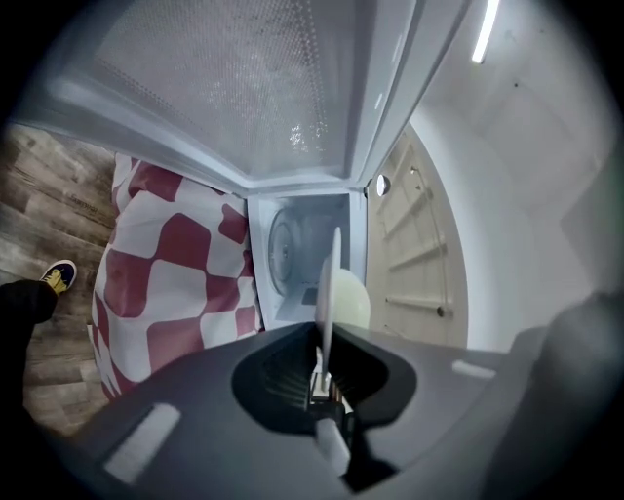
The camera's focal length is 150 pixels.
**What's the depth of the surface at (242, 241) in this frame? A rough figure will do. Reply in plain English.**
The image puts the surface at (242, 241) at a depth of 297 millimetres.

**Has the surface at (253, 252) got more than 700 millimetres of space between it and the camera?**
nope

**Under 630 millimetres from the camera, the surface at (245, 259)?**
yep

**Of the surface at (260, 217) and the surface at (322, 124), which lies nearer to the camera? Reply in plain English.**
Between the surface at (260, 217) and the surface at (322, 124), the one that comes first in depth is the surface at (322, 124).

